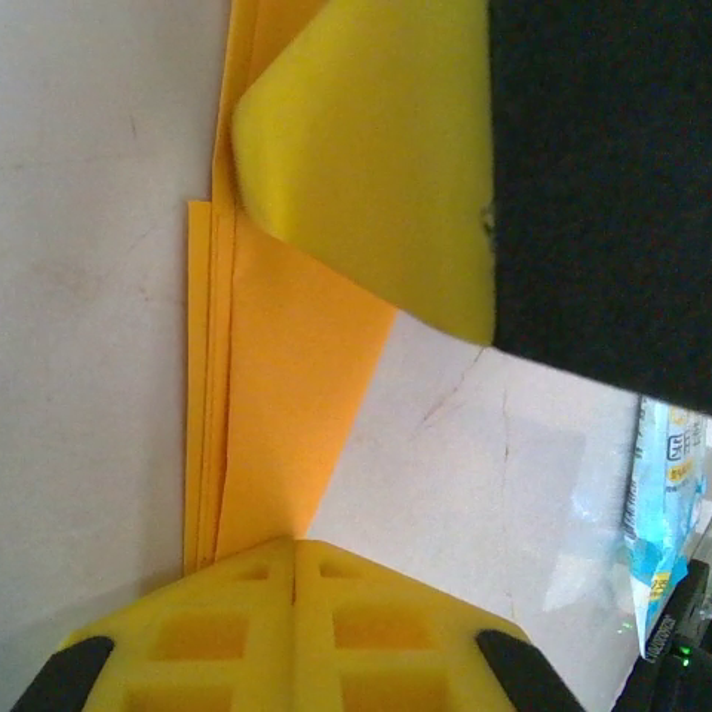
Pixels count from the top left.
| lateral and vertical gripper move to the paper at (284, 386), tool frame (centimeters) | left: 0.2 / up: 3.0 |
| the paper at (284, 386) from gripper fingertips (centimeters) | 3.1 |
